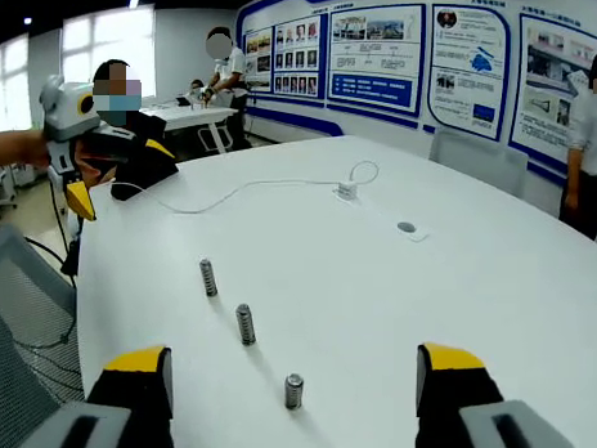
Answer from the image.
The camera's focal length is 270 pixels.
### Checking: how far is the spot at pixel (x=178, y=404) from my camera right now in m? Number only.
0.21

### From this vantage point, how far off is the spot at pixel (x=310, y=128) in m? Number only.
3.28

### Find which of the spot at pixel (x=492, y=113) and the spot at pixel (x=232, y=281) lies farther from the camera.
spot at pixel (x=492, y=113)

### What is the distance between the camera and the spot at pixel (x=119, y=52) in m? Number only.
3.01

### How far into the scene is the spot at pixel (x=229, y=104), counting from the camera in m? Number only.
2.53

### Give me the depth of the spot at pixel (x=443, y=237). I need it in m. Number only.
0.50

